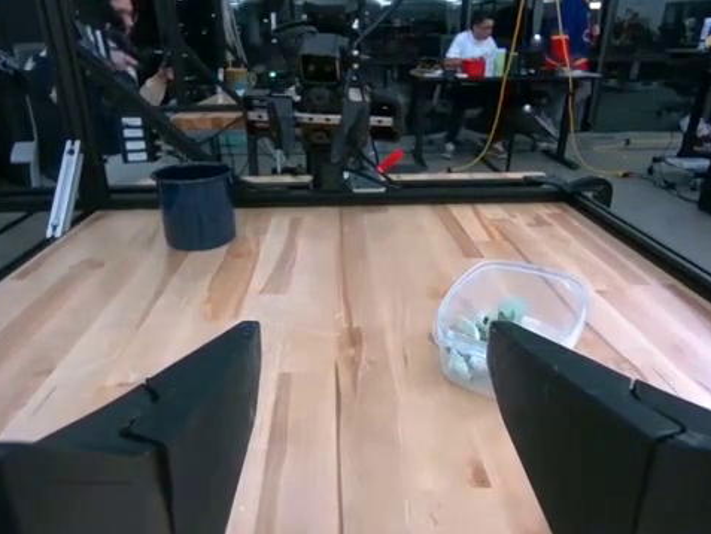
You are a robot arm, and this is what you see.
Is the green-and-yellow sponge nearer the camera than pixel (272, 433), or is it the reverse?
I don't see a green-and-yellow sponge.
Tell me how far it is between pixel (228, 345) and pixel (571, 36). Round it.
428 cm
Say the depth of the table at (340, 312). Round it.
46 cm
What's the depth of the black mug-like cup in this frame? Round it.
57 cm
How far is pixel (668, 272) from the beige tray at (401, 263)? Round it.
I can't spot any beige tray.
